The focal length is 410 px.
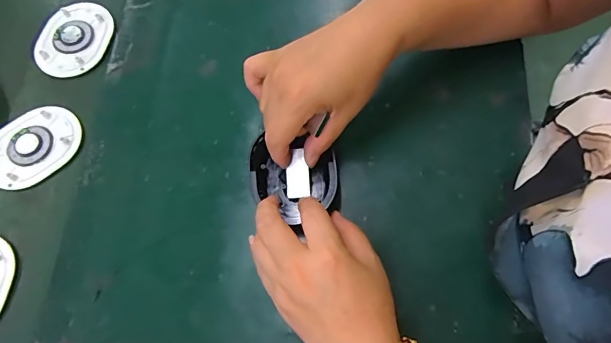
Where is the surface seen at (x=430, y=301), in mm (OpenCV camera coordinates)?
(102, 106, 319)

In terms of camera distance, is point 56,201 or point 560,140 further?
point 56,201

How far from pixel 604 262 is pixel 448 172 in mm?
179

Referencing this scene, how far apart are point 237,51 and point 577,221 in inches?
13.63

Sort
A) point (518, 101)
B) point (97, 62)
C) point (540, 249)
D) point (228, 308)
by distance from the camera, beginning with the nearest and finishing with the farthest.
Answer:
point (540, 249)
point (228, 308)
point (518, 101)
point (97, 62)

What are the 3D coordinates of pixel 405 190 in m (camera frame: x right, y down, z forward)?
(0.088, 0.017, 0.354)

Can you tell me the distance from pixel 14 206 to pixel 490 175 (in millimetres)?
424

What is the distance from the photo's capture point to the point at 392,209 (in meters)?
0.35

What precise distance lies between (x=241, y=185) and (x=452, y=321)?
0.21 m

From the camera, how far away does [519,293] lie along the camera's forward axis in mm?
286

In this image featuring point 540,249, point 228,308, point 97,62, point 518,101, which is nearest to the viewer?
point 540,249

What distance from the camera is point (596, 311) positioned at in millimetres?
185

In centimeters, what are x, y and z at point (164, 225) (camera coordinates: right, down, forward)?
(-11.9, 4.7, 36.2)

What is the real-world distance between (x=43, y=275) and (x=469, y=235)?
35.9 centimetres

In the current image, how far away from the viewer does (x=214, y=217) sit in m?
0.36

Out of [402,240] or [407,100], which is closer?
[402,240]

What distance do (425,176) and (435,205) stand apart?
0.092ft

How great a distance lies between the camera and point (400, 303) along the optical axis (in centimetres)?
31.5

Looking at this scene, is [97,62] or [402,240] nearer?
[402,240]

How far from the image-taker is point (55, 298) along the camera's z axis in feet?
1.15

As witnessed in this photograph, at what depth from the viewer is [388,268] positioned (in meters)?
0.33

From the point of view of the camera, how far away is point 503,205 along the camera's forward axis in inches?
13.36

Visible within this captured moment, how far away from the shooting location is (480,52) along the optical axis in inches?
15.30
